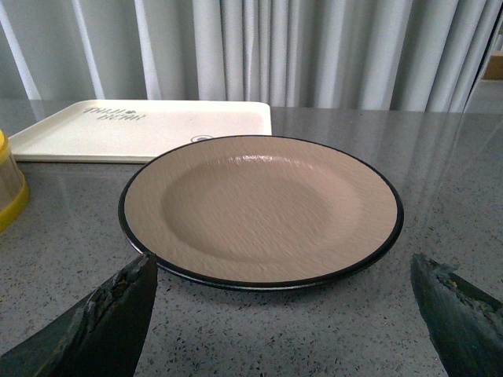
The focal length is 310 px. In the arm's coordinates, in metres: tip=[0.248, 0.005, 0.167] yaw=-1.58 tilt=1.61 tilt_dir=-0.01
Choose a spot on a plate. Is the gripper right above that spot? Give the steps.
Plate: pixel (259, 207)
Where the gripper would land: below the image
Gap right in the image ≈ -0.005 m
Gap up in the image ≈ 0.174 m
Image right, in the arm's axes = (cos(yaw), sin(yaw)) = (cos(-1.58), sin(-1.58)) = (-0.009, -1.000)
Image up, in the arm's axes = (-sin(yaw), cos(yaw)) = (1.000, -0.009)
Move = gap right × image right + gap up × image up = -0.005 × (-0.009, -1.000) + 0.174 × (1.000, -0.009) = (0.174, 0.003) m
New position = tip + move = (0.248, 0.005) + (0.174, 0.003) = (0.422, 0.008) m
Length of the move = √(0.174² + 0.003²) = 0.174 m
Lined up (within 0.02 m)? 0.174 ≥ 0.02, so no
